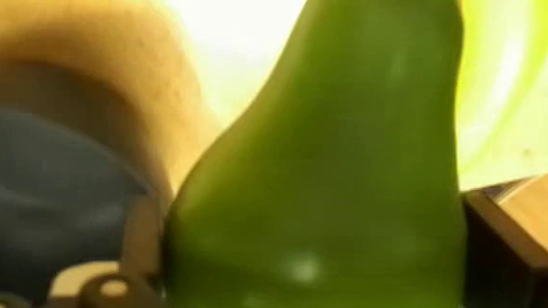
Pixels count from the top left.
What is the Euclidean distance between the point at (x=166, y=53) and the green pear near (x=330, y=185)? Report lengths in mm.
Approximately 214 millimetres

Pick the farther one: the yellow banana near (x=513, y=11) or the green pear near (x=330, y=185).
The yellow banana

What's the depth of the point at (x=489, y=266) in this frame? Report lengths in mm.
Approximately 147 millimetres

Of the two, the point at (x=324, y=56) and the point at (x=132, y=115), which is closest to the camera?
The point at (x=324, y=56)

When you look at this picture and think about how far things are from the camera, which would you say is nearer, the point at (x=350, y=254) or the point at (x=166, y=53)?
The point at (x=350, y=254)

